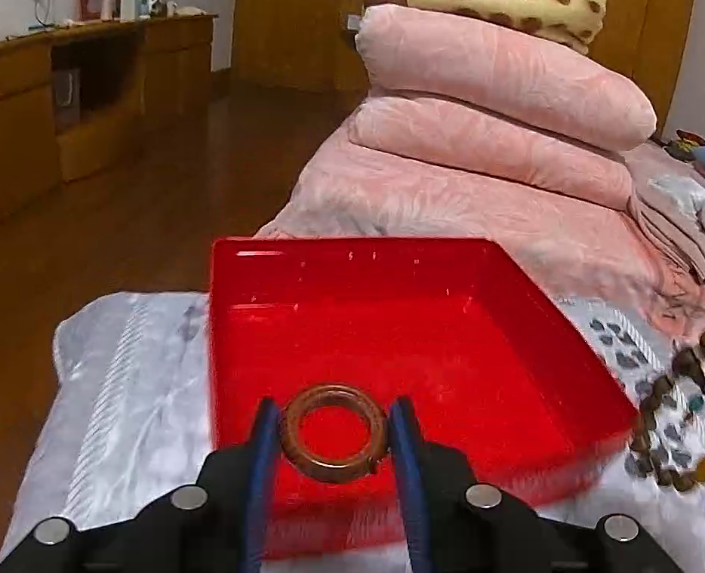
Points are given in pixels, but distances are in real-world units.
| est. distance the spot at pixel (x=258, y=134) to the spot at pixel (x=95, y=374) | 225.0 cm |
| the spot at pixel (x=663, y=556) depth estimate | 5.4 cm |
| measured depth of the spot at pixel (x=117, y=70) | 179.0 cm |
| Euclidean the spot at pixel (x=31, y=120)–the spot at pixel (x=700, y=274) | 194.1 cm |
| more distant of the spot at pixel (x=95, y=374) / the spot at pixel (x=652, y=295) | the spot at pixel (x=652, y=295) |
